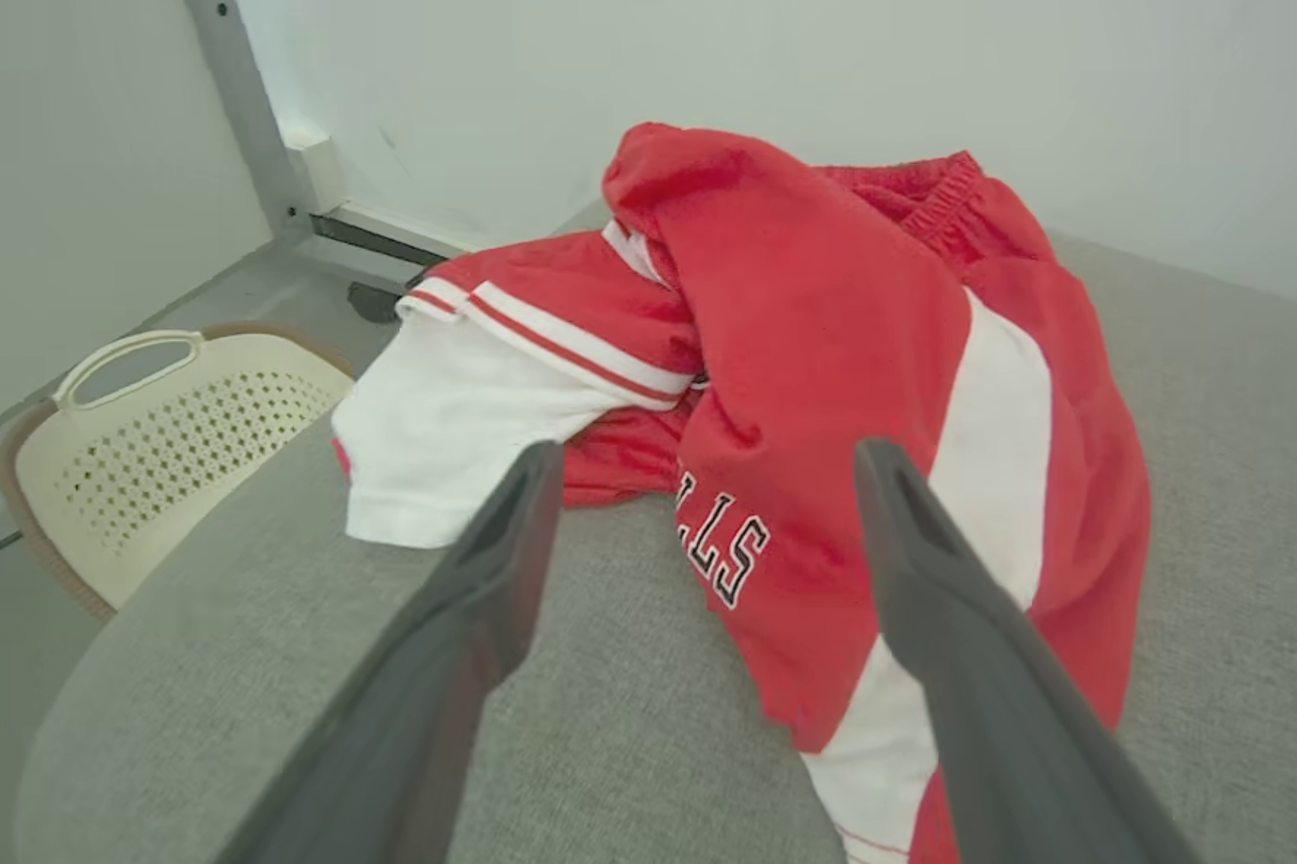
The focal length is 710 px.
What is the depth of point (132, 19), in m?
0.644
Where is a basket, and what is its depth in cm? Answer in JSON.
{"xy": [122, 463], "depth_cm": 64.5}
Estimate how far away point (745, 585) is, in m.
0.202
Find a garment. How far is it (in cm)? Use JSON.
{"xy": [798, 309], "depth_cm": 21.7}
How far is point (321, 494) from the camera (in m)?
0.273
